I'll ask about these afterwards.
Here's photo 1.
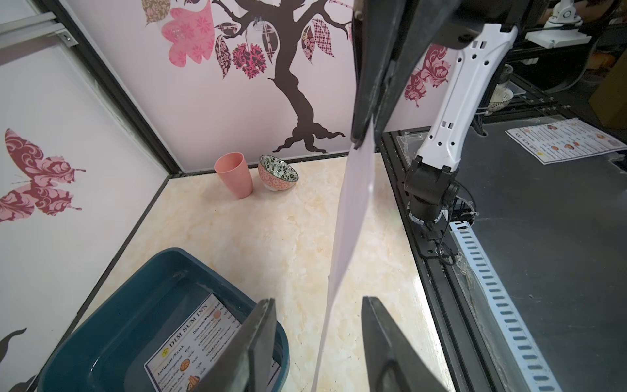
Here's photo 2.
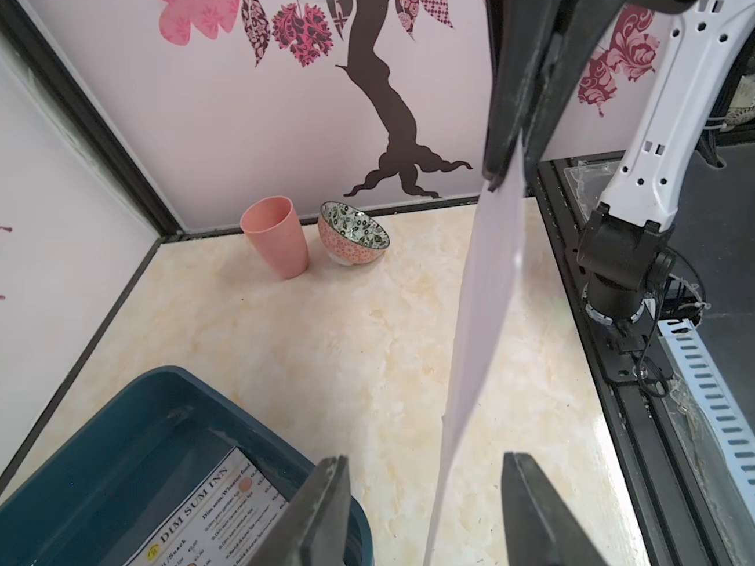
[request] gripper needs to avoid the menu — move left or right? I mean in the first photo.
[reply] right
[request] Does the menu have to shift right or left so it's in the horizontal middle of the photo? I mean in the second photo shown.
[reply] right
